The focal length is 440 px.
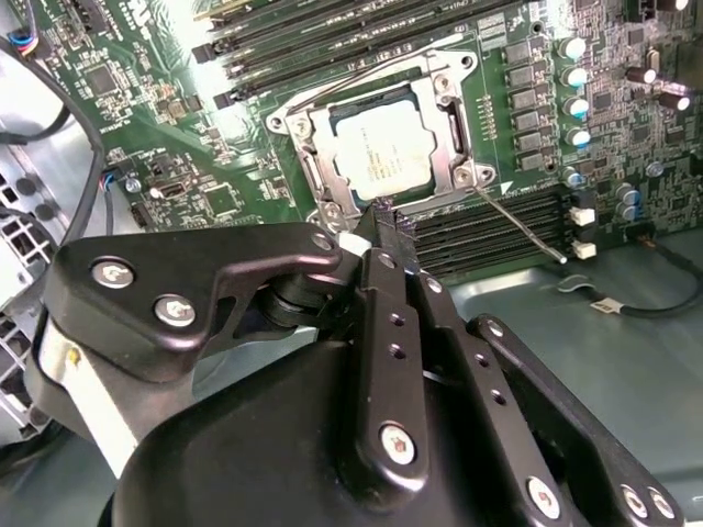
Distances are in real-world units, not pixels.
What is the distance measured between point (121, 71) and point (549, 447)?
9.06 inches

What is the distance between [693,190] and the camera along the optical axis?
0.223 metres

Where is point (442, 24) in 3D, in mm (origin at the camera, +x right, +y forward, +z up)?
(40, 189, 103)

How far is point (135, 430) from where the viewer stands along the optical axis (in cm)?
6.3

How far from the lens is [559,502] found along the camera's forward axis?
6.5cm

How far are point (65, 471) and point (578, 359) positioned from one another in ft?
0.874

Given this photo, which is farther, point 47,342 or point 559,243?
point 559,243

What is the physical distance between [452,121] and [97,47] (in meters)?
0.170

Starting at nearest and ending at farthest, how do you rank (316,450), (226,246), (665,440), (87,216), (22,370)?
(316,450) < (226,246) < (665,440) < (87,216) < (22,370)

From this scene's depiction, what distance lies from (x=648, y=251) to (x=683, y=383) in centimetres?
8.8

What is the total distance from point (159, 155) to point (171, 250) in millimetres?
166

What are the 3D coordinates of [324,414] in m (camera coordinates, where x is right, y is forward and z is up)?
(-0.004, 0.070, -0.025)

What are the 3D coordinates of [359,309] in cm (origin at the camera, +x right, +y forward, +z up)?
(0.2, 9.7, -1.1)

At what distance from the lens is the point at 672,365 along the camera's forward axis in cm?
17.4

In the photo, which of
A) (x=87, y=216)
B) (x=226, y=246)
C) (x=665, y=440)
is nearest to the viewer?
(x=226, y=246)

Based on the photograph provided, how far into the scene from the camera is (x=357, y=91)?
20.3 centimetres

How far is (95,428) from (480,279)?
0.222 meters

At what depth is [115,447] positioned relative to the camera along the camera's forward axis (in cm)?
6.5

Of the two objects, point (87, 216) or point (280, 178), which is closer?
point (87, 216)

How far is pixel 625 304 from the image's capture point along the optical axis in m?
0.207

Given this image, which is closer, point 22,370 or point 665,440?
point 665,440

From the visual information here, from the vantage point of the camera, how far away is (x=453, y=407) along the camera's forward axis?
3.35 inches

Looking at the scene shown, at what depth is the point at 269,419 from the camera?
2.56 inches
